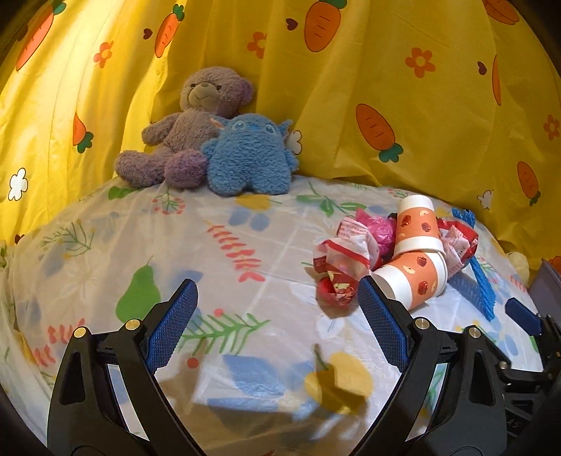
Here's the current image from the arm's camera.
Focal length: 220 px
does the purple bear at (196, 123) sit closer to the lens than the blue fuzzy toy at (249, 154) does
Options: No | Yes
No
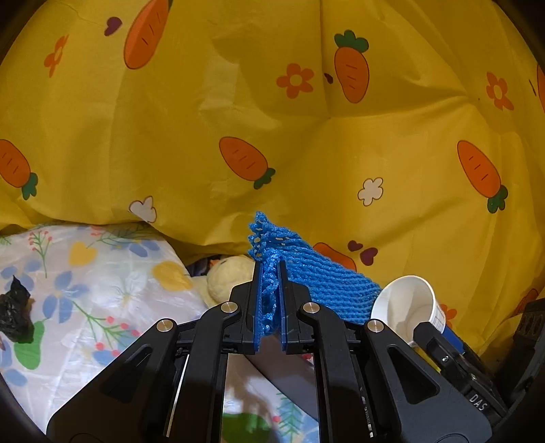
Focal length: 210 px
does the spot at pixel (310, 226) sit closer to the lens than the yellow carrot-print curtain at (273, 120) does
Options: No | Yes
No
